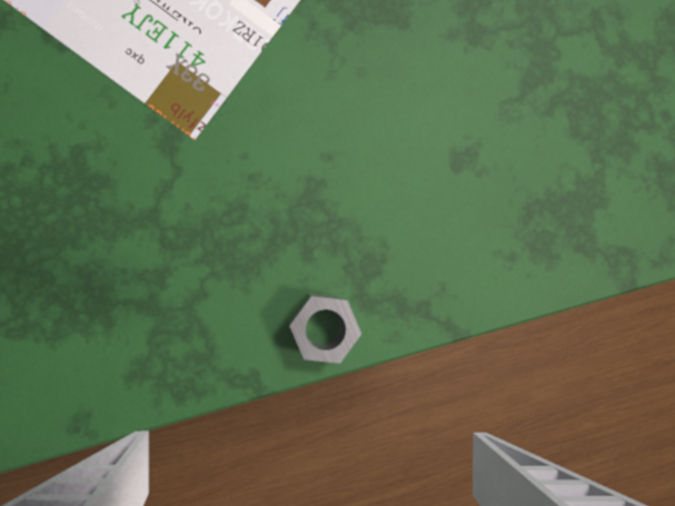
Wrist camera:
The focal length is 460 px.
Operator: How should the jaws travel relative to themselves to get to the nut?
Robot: Should be 25 mm right, 7 mm up and 116 mm forward.
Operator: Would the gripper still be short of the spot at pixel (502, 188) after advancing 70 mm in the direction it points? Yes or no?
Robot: yes
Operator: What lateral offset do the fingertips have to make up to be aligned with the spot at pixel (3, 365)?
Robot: Best guess: 151 mm left.
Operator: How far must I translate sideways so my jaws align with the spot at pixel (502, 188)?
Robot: It's 119 mm right.
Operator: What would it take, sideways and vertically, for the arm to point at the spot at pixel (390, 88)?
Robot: 56 mm right and 142 mm up in the tool frame.
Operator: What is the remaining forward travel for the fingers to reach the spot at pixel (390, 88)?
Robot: 135 mm in the pointing direction.
